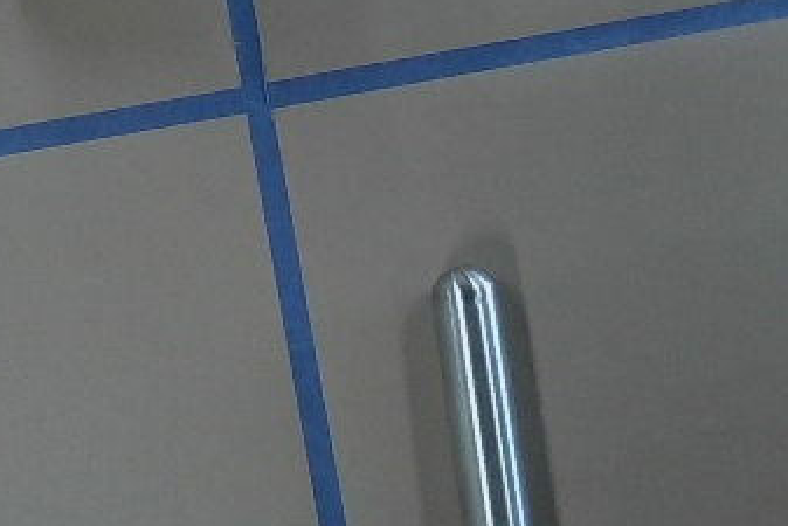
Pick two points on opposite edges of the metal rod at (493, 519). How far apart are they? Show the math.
True span ≈ 2.1 cm
Edge pixels: (466, 523), (526, 515)
Span in pixels = √((526 - 466)² + (523 - 515)²) = 61 px
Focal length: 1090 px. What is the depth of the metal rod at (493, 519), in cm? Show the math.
Depth = focal length · true span / span in pixels = 1090 · 2.1 / 61 = 37.5 cm
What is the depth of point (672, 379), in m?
0.400
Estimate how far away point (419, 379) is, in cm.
39.8
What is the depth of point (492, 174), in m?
0.401
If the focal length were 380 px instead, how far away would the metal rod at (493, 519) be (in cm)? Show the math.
Depth = focal length · true span / span in pixels = 380 · 2.1 / 61 = 13.1 cm
